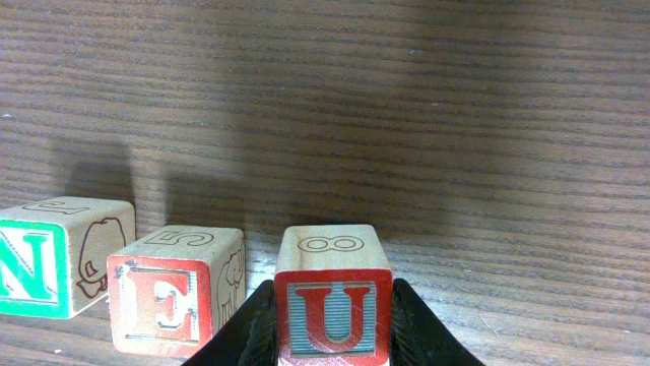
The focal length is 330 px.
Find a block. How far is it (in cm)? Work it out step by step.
Location: (332, 269)
Edges: (276, 295), (390, 295)
Span in pixels = 390 - 276 = 114 px
Actual span ≈ 2.8 cm
Depth = focal length * actual span / span in pixels = 330 * 2.8 / 114 = 8.1 cm
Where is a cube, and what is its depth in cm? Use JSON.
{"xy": [177, 279], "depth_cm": 9.1}
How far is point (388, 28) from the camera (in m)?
0.104
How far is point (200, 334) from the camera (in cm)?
9.2
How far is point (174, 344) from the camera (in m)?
0.093
